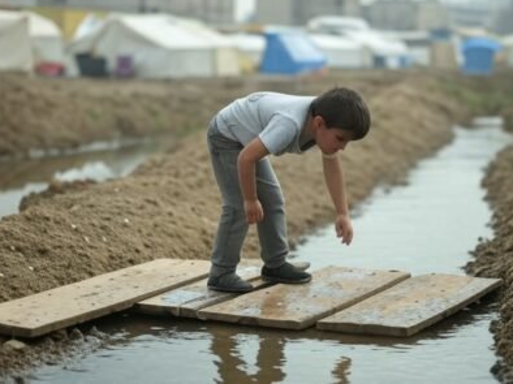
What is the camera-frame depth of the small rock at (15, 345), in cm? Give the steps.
Edge pixels: (5, 341), (26, 347)
Actual span across the line of sight ≈ 13.4 cm
Apparent span = sqrt((26 - 5)^2 + (347 - 341)^2) = 22 px
Focal length ≈ 1190 px
Depth = focal length * actual span / apparent span = 1190 * 13.4 / 22 = 724.8 cm
